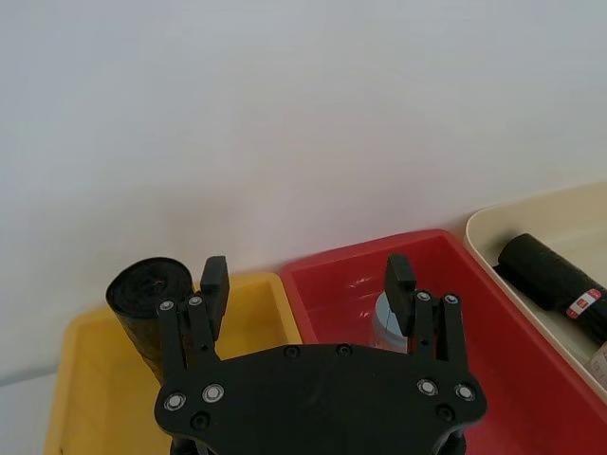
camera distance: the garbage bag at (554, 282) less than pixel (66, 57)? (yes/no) no
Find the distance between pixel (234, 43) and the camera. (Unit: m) around 0.228 m
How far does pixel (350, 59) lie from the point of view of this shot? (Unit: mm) around 254 mm
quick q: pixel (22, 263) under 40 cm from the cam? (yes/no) yes
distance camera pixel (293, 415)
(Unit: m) around 0.093 m
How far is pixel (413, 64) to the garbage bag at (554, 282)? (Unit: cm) around 27.5 cm
